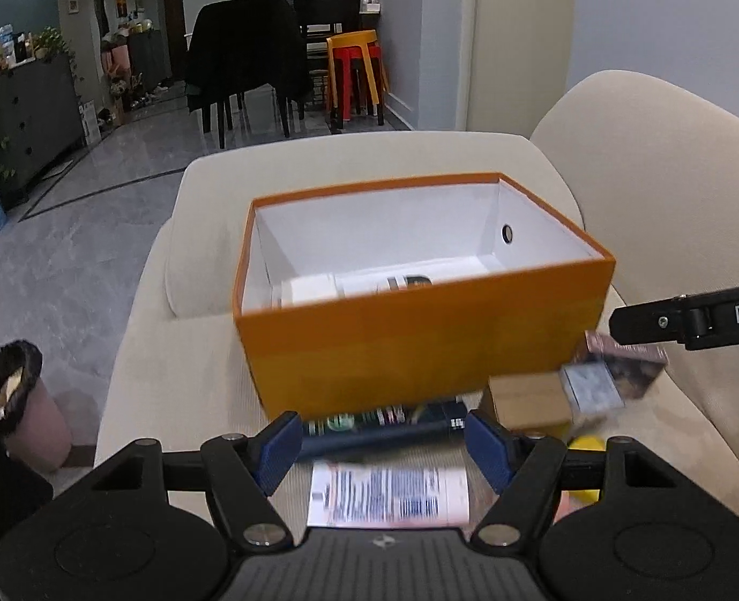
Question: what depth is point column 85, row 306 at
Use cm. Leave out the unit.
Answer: 101.5

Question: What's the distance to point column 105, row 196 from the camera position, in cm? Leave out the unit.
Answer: 166.0

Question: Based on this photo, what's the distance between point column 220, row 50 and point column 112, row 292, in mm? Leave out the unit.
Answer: 1336

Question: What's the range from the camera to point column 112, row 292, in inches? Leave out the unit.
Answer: 41.7

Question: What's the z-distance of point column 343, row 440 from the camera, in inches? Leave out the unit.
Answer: 10.0

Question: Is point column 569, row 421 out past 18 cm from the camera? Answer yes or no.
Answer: Yes.

